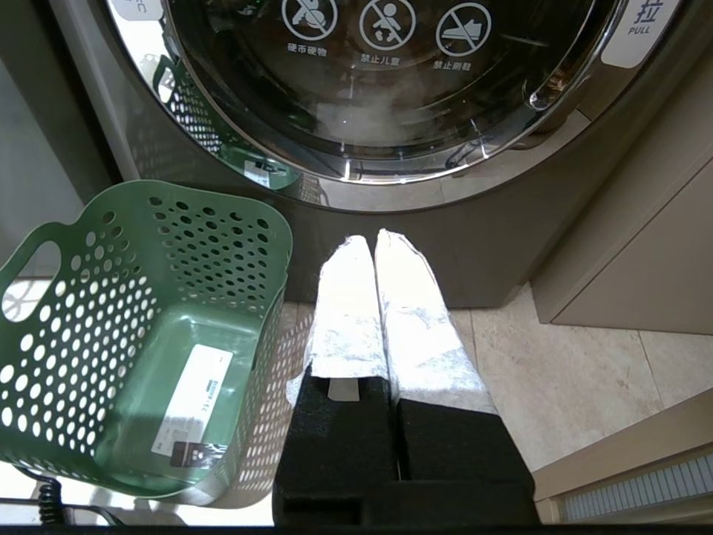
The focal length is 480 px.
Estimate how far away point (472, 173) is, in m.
0.577
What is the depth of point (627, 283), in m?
0.761
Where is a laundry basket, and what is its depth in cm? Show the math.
Location: (79, 313)
Edges: (96, 485), (155, 180)
Apparent span = √((155 - 96)² + (485 - 180)²) = 311 px
Actual span ≈ 43.3 cm
Depth = focal length · actual span / apparent span = 480 · 43.3 / 311 = 66.8 cm
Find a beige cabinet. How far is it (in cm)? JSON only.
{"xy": [695, 224], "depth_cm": 63.6}
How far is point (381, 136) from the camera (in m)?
0.559
